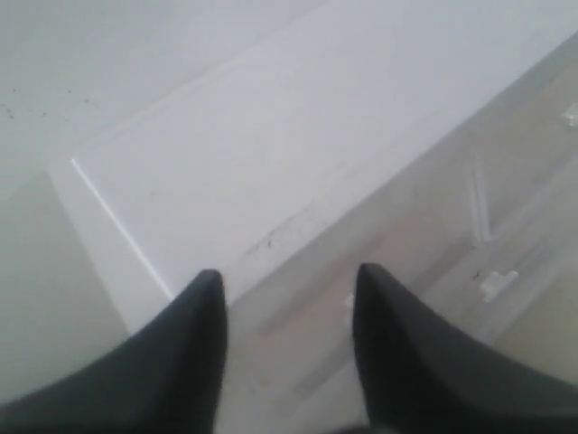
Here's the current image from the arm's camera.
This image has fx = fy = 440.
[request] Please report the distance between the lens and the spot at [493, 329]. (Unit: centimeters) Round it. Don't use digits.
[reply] thirty-one centimetres
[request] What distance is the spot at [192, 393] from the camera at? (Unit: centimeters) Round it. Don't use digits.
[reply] seven centimetres
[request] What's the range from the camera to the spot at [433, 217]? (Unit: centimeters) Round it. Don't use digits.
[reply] twenty-three centimetres
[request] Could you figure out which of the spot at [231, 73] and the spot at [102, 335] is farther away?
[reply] the spot at [102, 335]
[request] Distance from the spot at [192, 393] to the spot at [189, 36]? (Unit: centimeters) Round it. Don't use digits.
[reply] thirty-three centimetres
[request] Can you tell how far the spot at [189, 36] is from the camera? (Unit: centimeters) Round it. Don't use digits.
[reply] thirty-six centimetres
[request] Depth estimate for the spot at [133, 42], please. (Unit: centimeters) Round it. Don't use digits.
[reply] thirty-four centimetres
